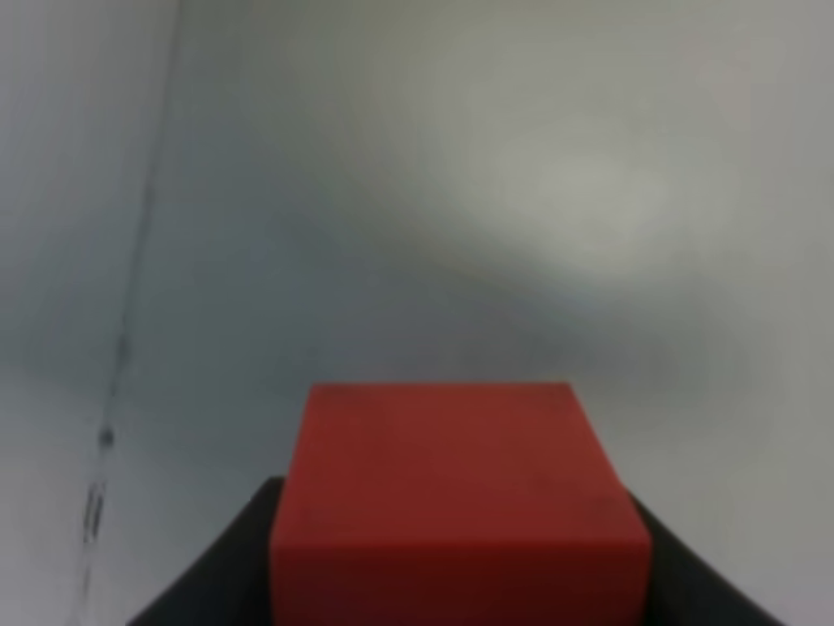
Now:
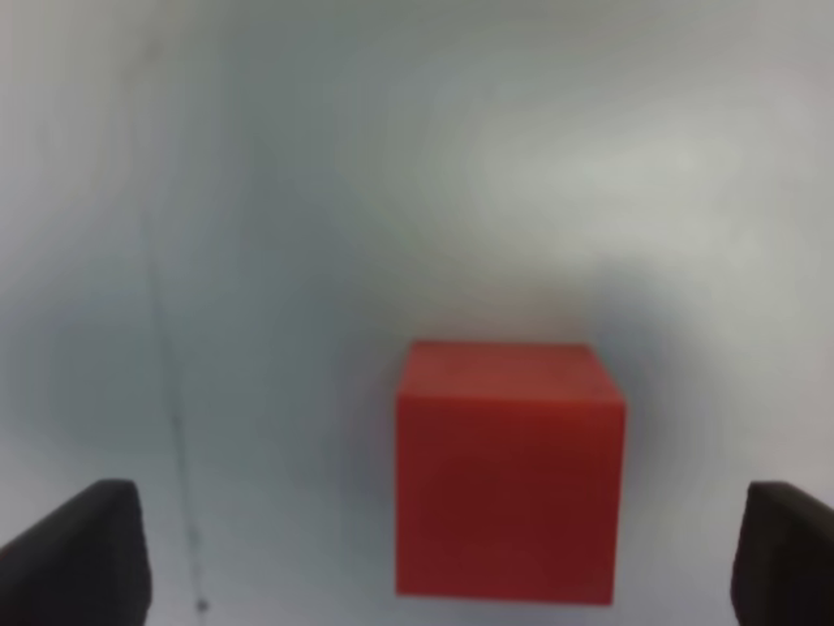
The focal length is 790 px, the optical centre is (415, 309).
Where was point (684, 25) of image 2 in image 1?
out of view
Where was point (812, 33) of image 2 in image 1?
out of view
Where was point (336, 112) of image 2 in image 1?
out of view
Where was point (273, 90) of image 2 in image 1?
out of view
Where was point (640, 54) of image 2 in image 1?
out of view
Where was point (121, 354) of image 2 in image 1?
[97, 71]
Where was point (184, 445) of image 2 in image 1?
[135, 204]
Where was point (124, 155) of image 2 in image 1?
out of view
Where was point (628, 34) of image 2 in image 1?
out of view
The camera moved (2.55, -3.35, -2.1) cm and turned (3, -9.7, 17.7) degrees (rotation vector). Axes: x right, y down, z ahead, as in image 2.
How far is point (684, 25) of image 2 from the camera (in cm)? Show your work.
Match in image 1: out of view, so can't triangulate
Depth ≈ 17.3 cm
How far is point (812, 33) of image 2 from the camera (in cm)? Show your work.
Match in image 1: out of view, so can't triangulate
Depth ≈ 17.2 cm
